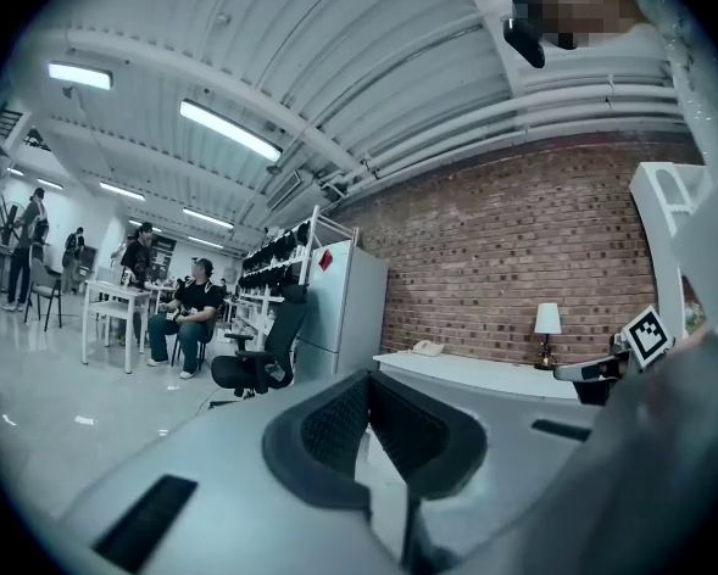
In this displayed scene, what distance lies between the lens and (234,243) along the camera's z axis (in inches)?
182.47

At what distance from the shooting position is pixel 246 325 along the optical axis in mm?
2694

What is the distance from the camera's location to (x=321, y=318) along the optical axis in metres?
1.409

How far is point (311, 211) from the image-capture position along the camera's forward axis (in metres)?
2.917

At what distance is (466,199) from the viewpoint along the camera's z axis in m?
1.356

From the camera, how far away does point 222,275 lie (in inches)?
186.52

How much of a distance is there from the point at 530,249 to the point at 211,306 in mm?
3011

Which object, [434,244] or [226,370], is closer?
[226,370]

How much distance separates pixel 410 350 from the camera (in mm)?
1212

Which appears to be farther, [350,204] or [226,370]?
[350,204]

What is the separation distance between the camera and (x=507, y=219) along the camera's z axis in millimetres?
1101

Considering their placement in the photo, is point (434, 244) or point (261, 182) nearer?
point (434, 244)

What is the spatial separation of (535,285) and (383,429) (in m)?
1.419

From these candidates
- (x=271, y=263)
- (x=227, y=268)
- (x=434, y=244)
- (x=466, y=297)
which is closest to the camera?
(x=466, y=297)

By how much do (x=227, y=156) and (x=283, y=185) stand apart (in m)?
0.990

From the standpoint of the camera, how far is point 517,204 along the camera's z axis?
105.2cm

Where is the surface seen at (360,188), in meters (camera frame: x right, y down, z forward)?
(0.010, -1.200, 2.051)

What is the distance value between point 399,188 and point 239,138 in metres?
1.792

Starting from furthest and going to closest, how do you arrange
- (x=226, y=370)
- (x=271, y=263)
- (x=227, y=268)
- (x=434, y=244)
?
(x=227, y=268)
(x=271, y=263)
(x=434, y=244)
(x=226, y=370)

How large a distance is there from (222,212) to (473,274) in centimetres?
502.3

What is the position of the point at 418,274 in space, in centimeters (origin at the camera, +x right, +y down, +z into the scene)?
(52.6, -11.2, 156.9)

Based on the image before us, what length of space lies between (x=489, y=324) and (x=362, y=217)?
72.59 inches

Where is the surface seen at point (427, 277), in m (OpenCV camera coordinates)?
(0.581, -0.087, 1.506)
